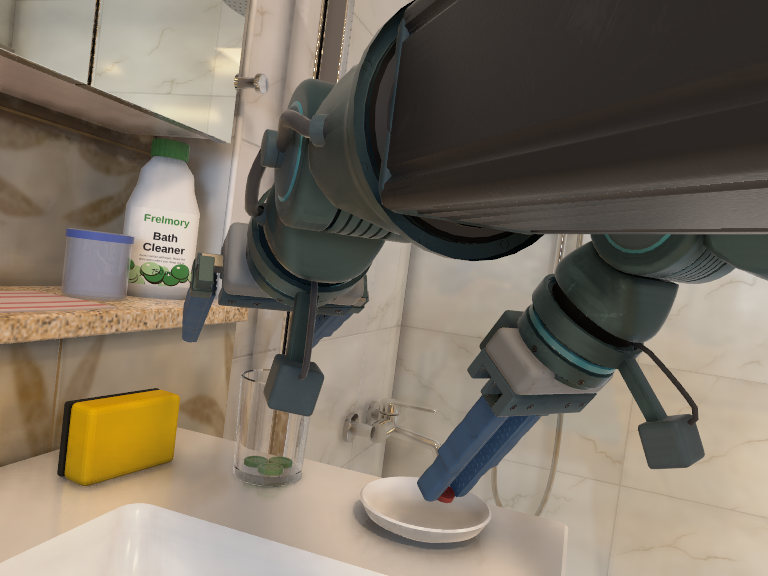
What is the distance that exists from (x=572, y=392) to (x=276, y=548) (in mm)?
226

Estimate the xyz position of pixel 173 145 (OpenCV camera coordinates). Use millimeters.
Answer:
(-250, -169, 711)

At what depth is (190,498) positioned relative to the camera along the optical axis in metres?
0.467

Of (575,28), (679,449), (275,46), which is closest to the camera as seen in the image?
(575,28)

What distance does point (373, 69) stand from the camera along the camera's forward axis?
0.540ft

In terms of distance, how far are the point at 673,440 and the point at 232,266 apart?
0.823 feet

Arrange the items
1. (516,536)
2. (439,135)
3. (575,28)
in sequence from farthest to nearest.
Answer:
(516,536)
(439,135)
(575,28)

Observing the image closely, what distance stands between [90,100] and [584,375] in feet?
1.763

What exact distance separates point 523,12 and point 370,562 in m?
0.379

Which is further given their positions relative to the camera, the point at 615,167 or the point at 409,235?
the point at 409,235

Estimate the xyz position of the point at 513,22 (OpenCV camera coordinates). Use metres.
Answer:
(0.024, -0.048, 0.109)

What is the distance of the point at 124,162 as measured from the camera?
0.787m

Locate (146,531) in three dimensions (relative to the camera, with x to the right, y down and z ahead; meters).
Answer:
(-0.174, 0.179, 0.440)

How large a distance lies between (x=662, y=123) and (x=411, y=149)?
0.078 meters

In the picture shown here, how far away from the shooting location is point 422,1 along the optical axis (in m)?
0.150

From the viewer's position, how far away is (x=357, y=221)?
251 millimetres

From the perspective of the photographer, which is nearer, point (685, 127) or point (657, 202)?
point (685, 127)

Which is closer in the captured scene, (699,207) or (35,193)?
(699,207)

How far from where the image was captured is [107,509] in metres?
0.431

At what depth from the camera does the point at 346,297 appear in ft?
1.182

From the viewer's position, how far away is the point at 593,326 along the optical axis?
330mm

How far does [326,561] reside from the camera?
401 mm

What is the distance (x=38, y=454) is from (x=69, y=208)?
0.318 meters
